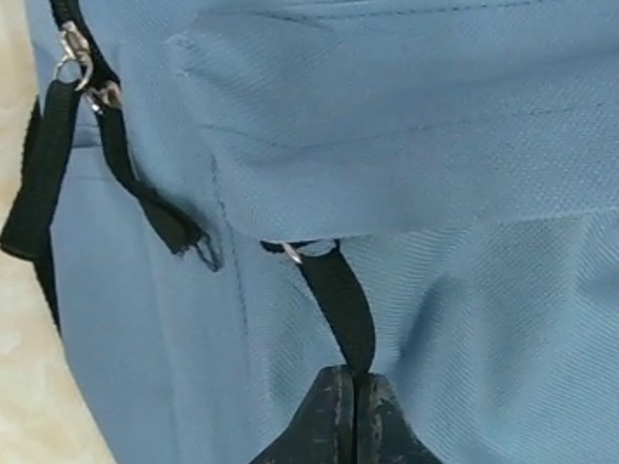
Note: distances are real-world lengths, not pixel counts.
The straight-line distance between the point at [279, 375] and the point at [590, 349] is 3.2 in.
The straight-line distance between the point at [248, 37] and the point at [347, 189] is 1.8 in.
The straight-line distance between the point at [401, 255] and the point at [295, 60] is 2.1 in.
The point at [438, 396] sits 7.7 in from the camera.
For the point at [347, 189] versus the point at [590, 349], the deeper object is the point at [590, 349].
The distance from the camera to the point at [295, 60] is 7.0 in.
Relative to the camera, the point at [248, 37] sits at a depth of 7.1 in.
